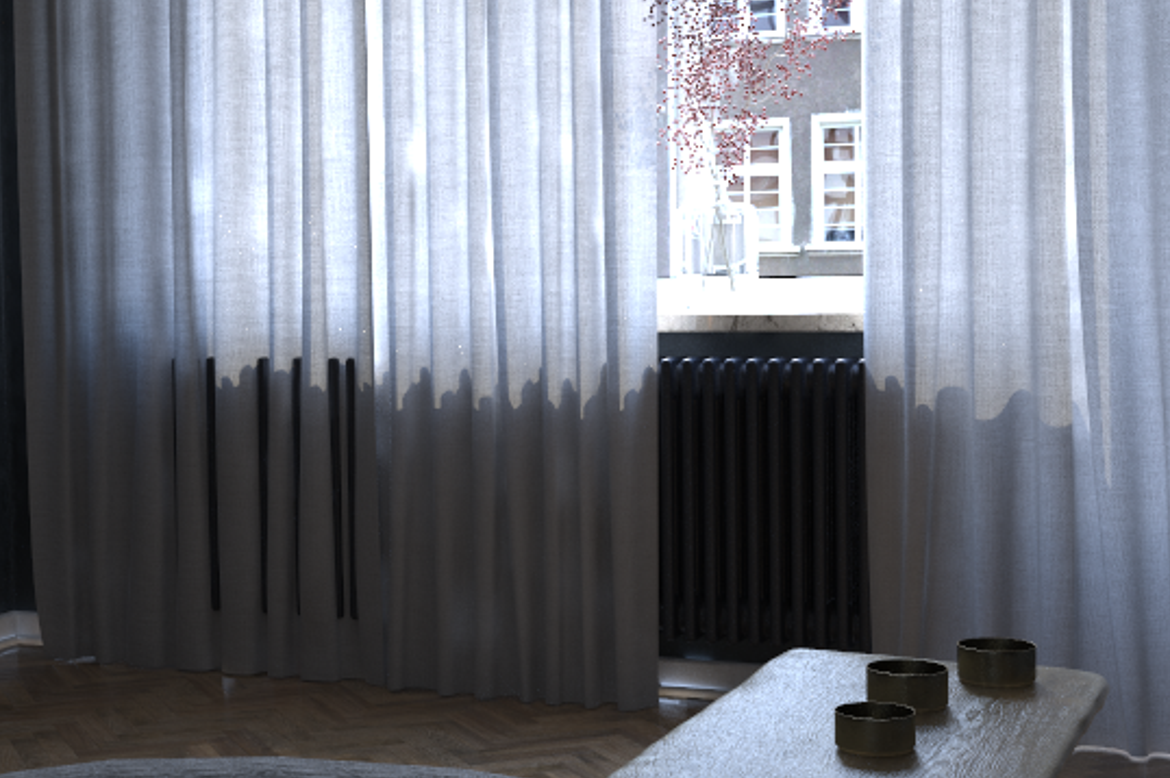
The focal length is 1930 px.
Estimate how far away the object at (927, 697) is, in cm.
168.1
